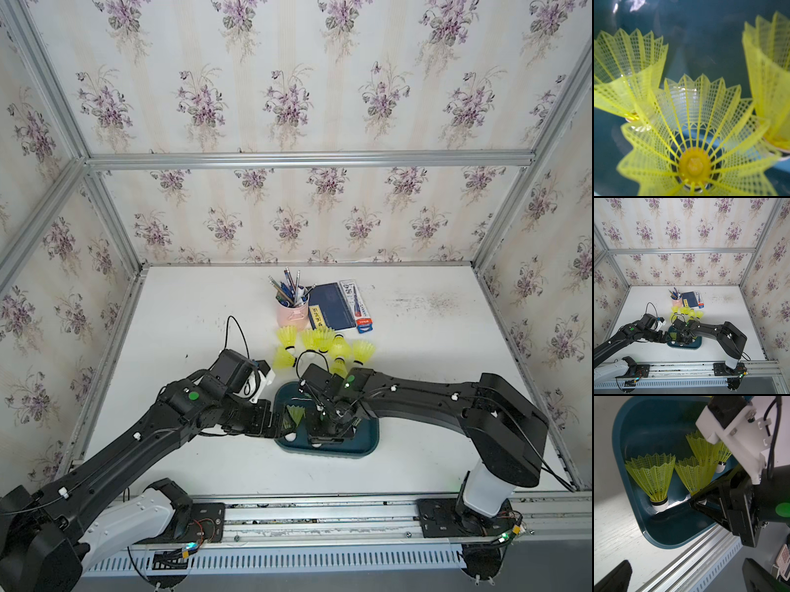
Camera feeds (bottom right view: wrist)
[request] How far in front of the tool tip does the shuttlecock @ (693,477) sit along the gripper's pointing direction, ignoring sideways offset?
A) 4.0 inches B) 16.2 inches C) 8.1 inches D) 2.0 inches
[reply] A) 4.0 inches
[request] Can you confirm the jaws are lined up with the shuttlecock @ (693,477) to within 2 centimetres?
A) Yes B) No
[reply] B) No
